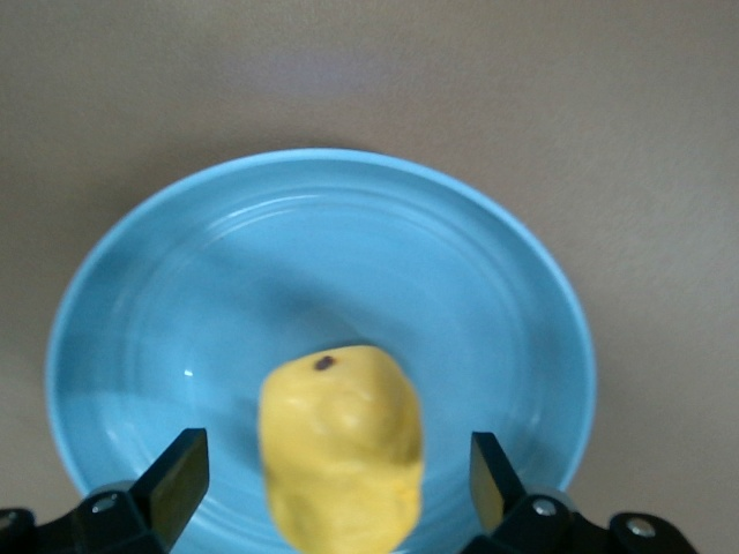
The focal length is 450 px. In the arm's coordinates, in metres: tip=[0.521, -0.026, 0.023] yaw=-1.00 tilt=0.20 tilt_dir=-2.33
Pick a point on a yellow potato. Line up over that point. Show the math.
Yellow potato: at (342, 444)
Where the gripper would land: (342, 441)
Offset right in the image ≈ 0.000 m
Offset up in the image ≈ 0.013 m
Image right, in the arm's axes = (cos(yaw), sin(yaw)) = (cos(-1.00), sin(-1.00)) = (0.540, -0.841)
Image up, in the arm's axes = (-sin(yaw), cos(yaw)) = (0.841, 0.540)
Move = offset right × image right + offset up × image up = 0.000 × (0.540, -0.841) + 0.013 × (0.841, 0.540) = (0.011, 0.007) m
Goal = tip + move = (0.521, -0.026) + (0.011, 0.007) = (0.532, -0.019) m
Length of the move = √(0.011² + 0.007²) = 0.013 m
Lined up before moving (within 0.02 m)? 0.013 < 0.02, so yes
